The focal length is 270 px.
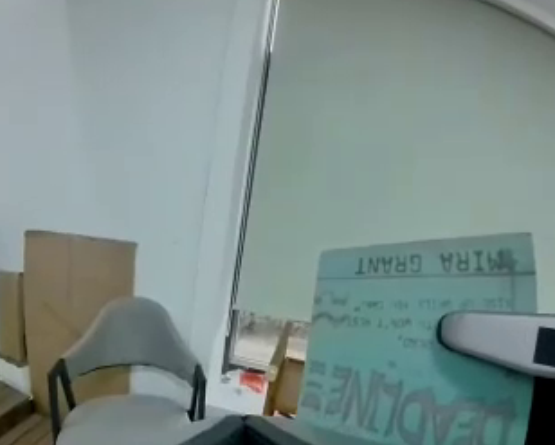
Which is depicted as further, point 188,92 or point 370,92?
point 370,92

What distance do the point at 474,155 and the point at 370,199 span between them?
54.0 cm

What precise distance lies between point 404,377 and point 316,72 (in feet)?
4.15

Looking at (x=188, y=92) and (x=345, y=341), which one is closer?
(x=345, y=341)

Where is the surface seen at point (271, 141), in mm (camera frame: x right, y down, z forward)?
(-23, -343, 1164)

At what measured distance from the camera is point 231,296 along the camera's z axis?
3.703 ft

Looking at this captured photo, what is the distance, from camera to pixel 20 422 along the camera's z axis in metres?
0.70

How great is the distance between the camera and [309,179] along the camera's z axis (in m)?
1.15

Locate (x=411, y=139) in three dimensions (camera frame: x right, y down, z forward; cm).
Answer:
(56.7, -36.5, 113.8)

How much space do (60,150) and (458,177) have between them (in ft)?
5.72

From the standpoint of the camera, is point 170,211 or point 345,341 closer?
point 345,341

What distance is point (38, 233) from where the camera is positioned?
0.95 metres

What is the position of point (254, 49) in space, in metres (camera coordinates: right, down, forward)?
(-0.070, -0.672, 1.009)

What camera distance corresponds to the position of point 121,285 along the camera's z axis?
0.94m

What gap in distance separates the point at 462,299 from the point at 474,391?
0.196ft

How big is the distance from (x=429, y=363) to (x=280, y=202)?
3.308 feet

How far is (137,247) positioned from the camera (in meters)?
0.97

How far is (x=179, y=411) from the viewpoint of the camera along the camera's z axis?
0.75m

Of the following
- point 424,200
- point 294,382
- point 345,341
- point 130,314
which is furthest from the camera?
point 424,200

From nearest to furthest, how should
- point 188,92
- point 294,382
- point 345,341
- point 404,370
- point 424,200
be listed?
point 404,370 < point 345,341 < point 294,382 < point 188,92 < point 424,200

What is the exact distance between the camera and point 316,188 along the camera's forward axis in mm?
1144

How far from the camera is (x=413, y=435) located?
0.457 ft

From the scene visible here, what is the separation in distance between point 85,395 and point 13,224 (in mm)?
941
